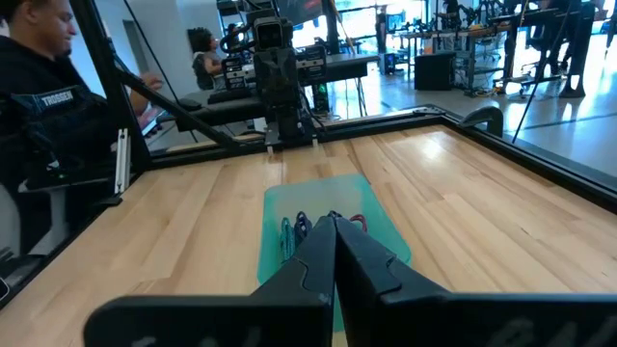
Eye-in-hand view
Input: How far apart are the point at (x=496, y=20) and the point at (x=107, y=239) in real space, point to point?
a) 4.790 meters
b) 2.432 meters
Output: a
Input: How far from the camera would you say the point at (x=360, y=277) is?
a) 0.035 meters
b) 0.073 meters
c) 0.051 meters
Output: b
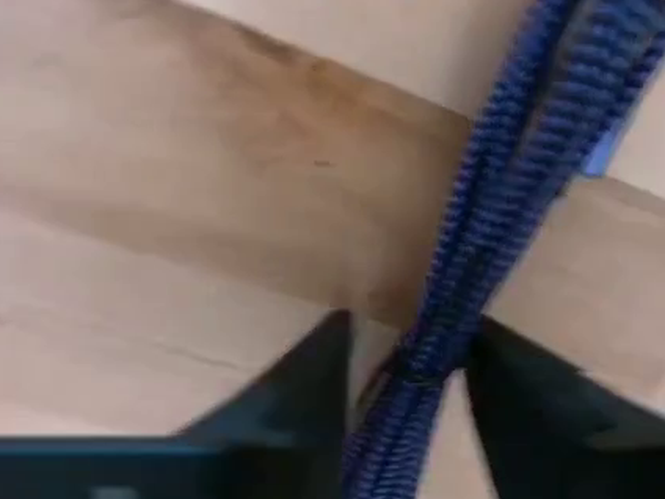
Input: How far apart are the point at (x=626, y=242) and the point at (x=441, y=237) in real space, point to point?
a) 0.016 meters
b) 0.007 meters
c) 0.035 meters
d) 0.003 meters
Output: c
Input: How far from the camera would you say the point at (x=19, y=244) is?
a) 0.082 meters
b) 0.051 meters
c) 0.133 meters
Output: a
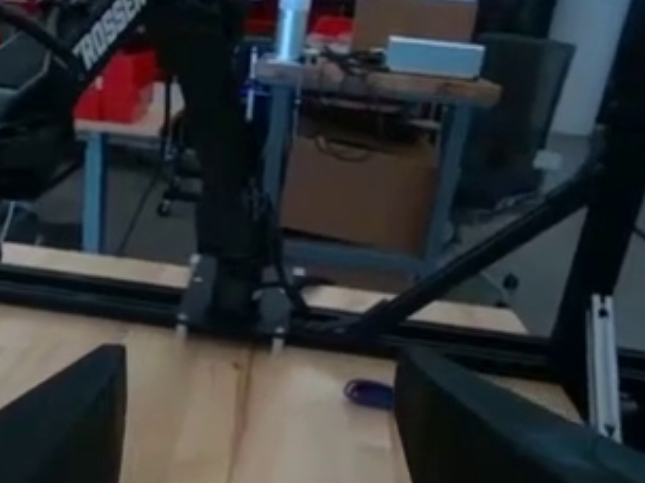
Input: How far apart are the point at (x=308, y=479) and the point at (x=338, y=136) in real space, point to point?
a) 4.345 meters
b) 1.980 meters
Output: b
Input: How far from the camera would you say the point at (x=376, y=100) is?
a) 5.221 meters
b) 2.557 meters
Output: b
